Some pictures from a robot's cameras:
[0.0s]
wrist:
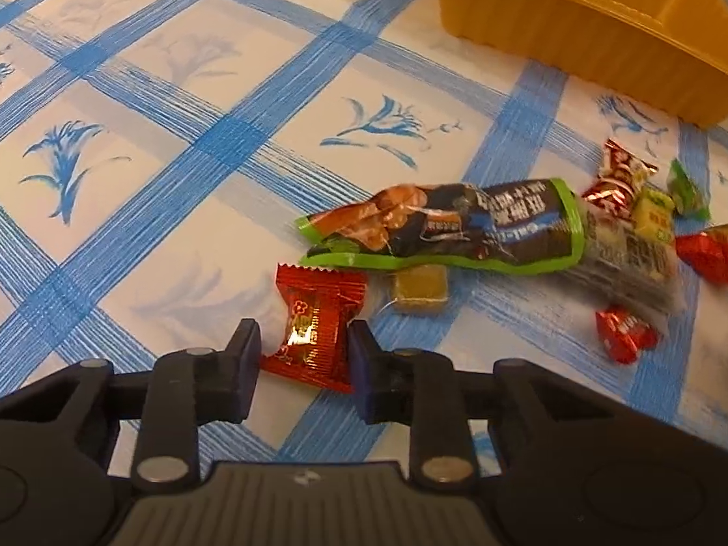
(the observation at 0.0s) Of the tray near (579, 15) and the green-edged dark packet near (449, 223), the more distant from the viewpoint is the tray.
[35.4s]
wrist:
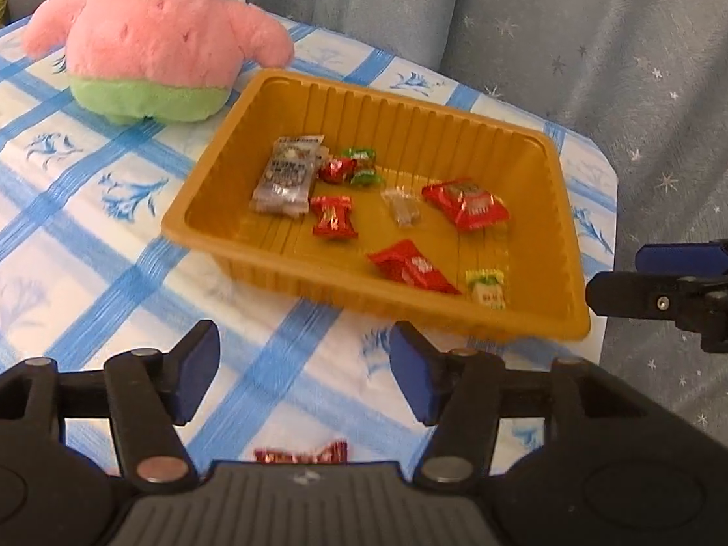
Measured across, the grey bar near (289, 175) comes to 4.1 cm.
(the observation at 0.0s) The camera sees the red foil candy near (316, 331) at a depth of 16.2 cm.
